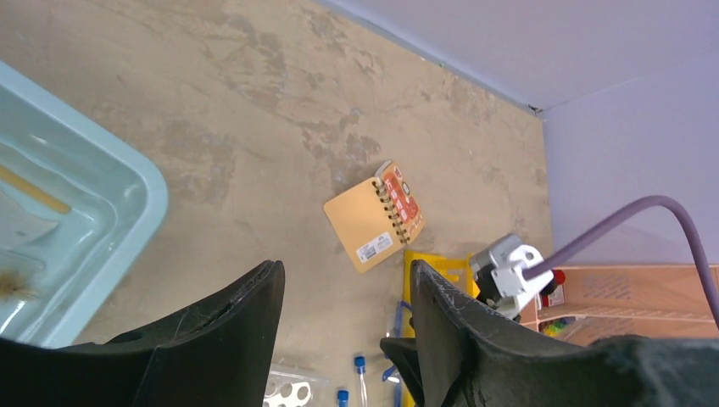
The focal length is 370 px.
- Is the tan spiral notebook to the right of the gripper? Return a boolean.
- True
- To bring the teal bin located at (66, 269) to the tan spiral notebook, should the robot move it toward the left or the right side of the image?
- Right
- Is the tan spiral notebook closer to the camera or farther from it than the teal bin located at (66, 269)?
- Farther
